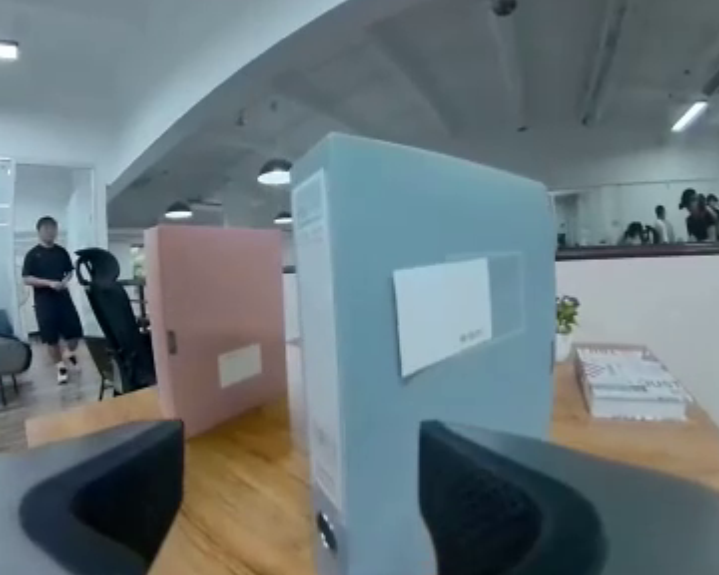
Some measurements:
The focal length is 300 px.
[request] Which is closest to the camera between pixel (404, 430) and pixel (492, 42)?
[reply] Looks like pixel (404, 430).
[request] How far off is pixel (516, 226) from whoever took this picture? Roughly is fine.
[reply] Looks like 0.23 m.
[request] Can you tell how far the blue file at pixel (436, 364) is from the camera? Roughly is fine.
[reply] 0.18 m from the camera.
[request] Depth reading at pixel (316, 34)? Roughly is fine.
[reply] Looks like 1.20 m.
[request] Say which is more distant from the camera: pixel (312, 362) or pixel (240, 446).
[reply] pixel (240, 446)
[request] Give me the range from the camera to pixel (228, 82). Roughly is fine.
[reply] 1.48 m from the camera.
